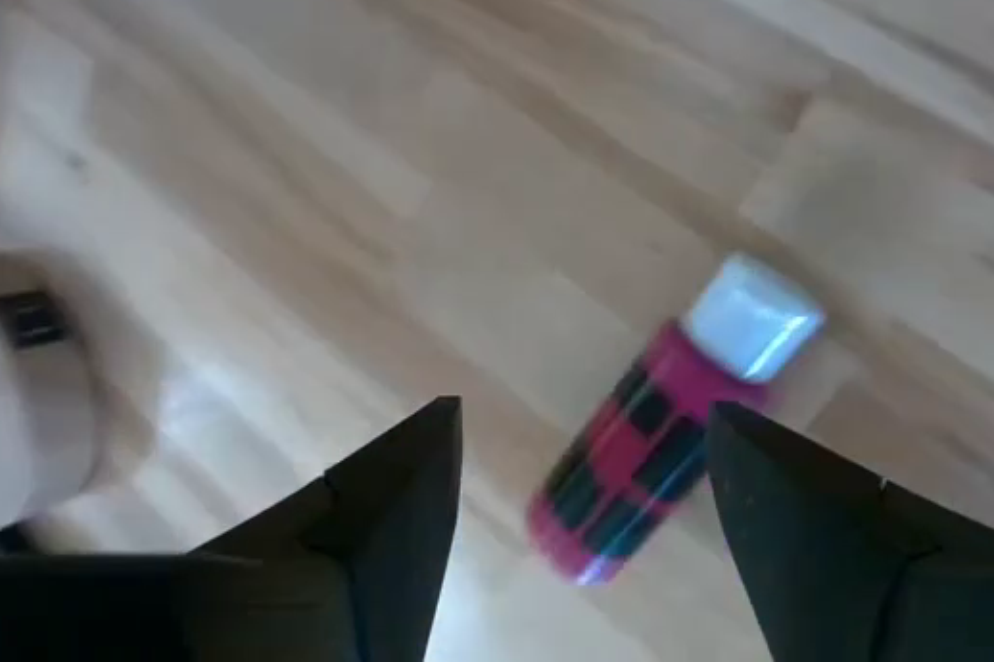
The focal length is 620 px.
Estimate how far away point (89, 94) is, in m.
0.267
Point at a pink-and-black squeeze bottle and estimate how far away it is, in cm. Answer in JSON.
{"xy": [630, 467], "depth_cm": 16.5}
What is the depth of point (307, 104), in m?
0.218
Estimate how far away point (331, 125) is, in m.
0.216
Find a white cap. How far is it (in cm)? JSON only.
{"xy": [755, 317], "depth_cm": 14.6}
